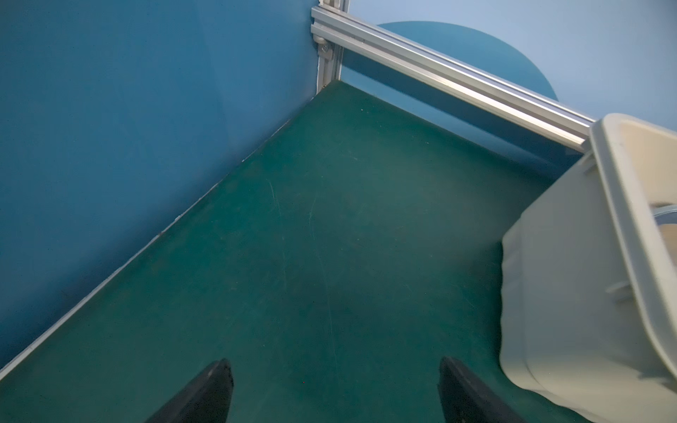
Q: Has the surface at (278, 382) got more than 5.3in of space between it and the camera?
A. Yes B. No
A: A
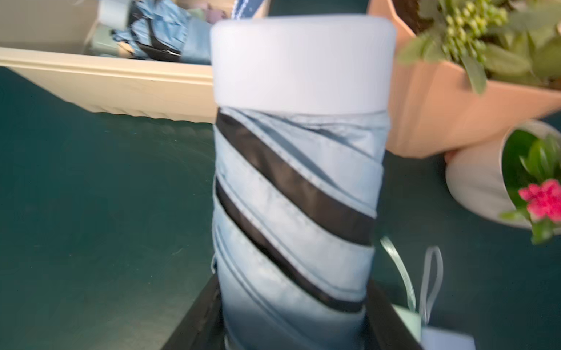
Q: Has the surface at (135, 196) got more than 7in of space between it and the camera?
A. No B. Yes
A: B
